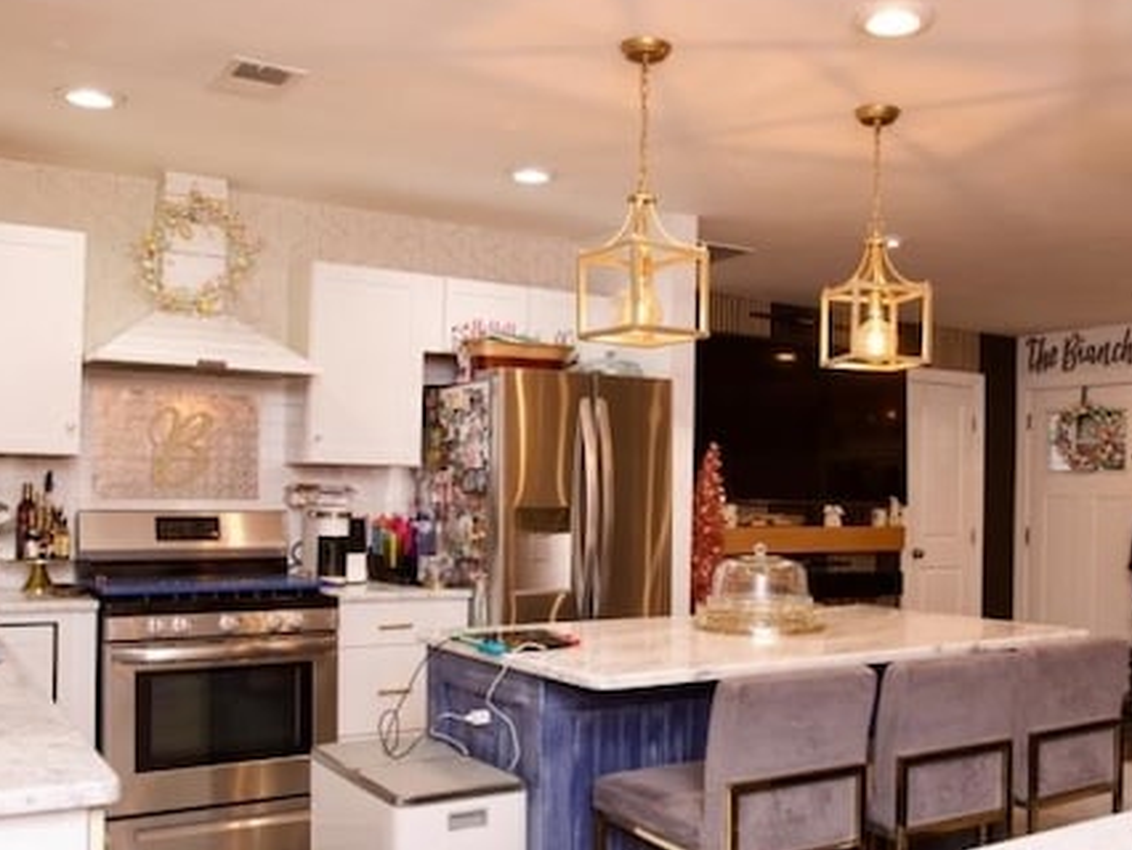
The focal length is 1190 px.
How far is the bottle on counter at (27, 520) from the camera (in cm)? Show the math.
Endpoints: (25, 482), (25, 560)
True size ~ 28.1 cm
Apparent size = 560 - 482 = 78 px
Depth = focal length * true size / apparent size = 1190 * 28.1 / 78 = 428.7 cm
